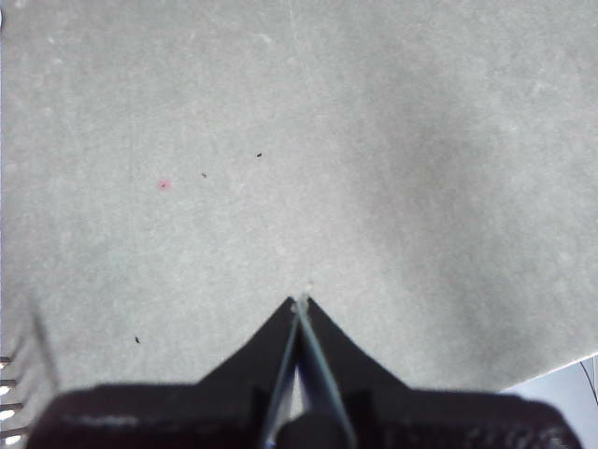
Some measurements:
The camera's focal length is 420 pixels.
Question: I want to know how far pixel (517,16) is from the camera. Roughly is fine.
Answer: 41cm

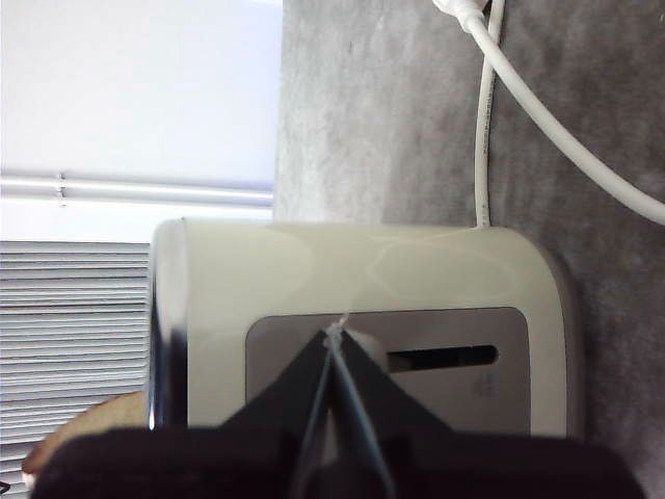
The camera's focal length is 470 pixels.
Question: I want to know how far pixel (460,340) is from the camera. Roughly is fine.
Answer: 19cm

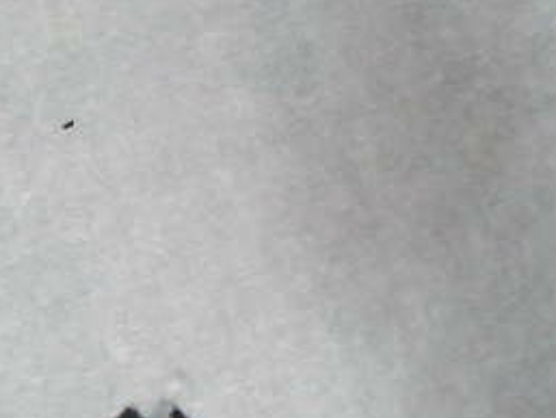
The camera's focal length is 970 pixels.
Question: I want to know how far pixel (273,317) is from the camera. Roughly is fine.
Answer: 35cm

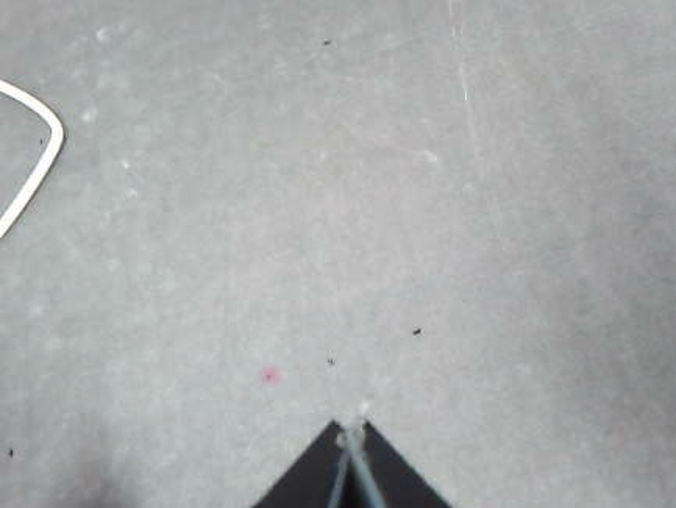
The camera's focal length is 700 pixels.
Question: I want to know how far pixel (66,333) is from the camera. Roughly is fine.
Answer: 45cm

